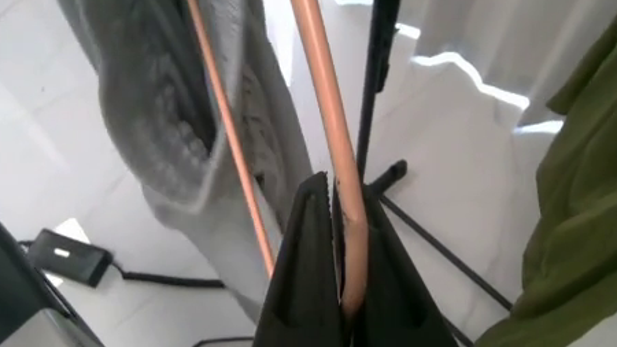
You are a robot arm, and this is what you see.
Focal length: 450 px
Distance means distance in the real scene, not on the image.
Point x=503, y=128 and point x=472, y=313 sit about 61 cm from each other.
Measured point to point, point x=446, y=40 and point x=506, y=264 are 76 cm apart.
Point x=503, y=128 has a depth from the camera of 139 cm.
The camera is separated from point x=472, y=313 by 108 cm.
